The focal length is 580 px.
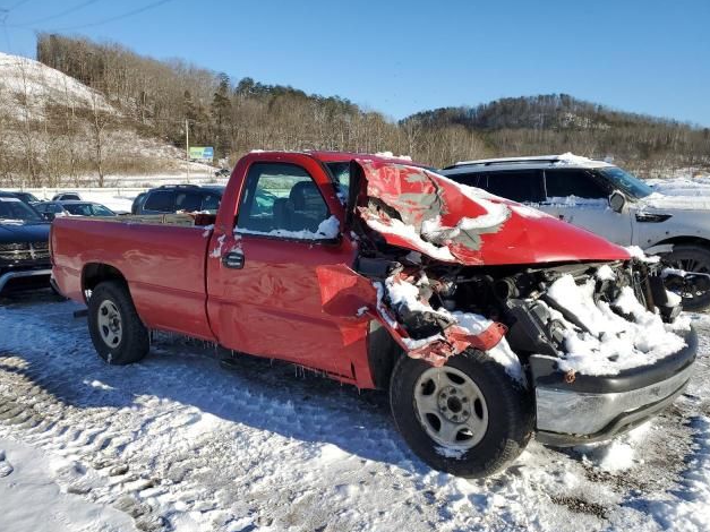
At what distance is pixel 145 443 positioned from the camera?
3733 millimetres

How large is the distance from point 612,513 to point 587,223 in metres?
5.68

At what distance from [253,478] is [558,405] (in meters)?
1.73

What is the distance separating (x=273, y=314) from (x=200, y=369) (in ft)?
5.16

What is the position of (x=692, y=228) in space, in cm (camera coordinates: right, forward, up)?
(419, 717, 47)

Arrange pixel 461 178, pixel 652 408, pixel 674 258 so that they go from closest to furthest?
pixel 652 408
pixel 674 258
pixel 461 178

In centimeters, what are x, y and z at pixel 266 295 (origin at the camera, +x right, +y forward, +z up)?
(-60, 396, -21)

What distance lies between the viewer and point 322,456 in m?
3.50

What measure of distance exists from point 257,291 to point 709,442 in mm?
3103

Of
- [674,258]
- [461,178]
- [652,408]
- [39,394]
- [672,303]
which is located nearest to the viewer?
[652,408]

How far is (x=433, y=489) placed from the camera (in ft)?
10.3

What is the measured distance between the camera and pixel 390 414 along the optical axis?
413 centimetres

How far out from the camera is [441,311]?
3.13 m

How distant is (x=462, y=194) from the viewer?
3.63 metres

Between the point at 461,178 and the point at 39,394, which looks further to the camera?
the point at 461,178

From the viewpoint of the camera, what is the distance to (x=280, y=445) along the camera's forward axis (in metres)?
3.67

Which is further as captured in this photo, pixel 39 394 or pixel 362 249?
pixel 39 394

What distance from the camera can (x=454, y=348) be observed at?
3017mm

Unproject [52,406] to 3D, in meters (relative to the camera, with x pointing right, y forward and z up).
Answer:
(-2.27, 4.35, -1.06)

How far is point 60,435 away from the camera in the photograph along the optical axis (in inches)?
152

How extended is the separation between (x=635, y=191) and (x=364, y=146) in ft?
167

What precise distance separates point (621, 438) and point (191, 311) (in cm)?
321

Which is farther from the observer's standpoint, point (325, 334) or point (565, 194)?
point (565, 194)
